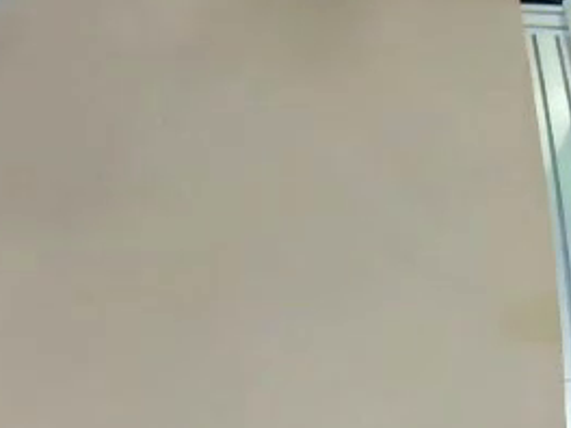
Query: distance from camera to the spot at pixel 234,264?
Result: 62.9 cm.
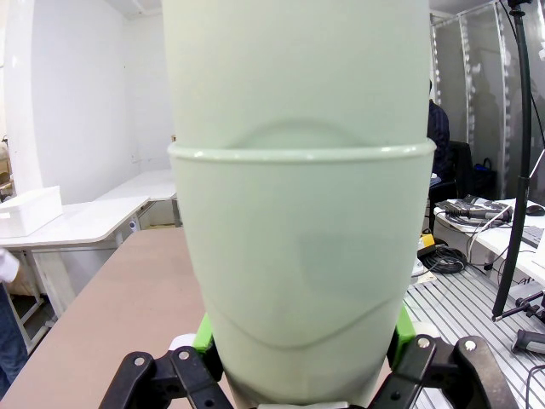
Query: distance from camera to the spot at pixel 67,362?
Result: 38.8 cm.
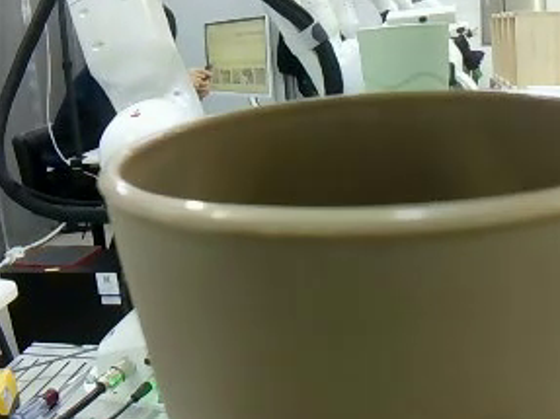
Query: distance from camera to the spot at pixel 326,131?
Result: 11.5 cm.
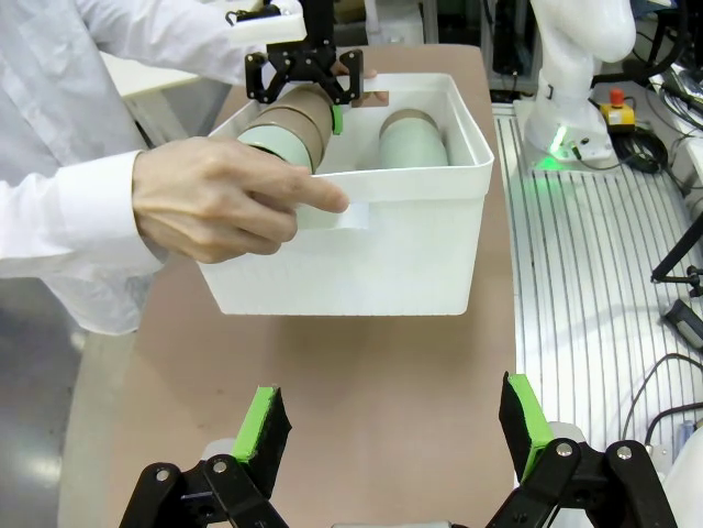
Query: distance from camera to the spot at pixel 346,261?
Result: 33.5 cm.
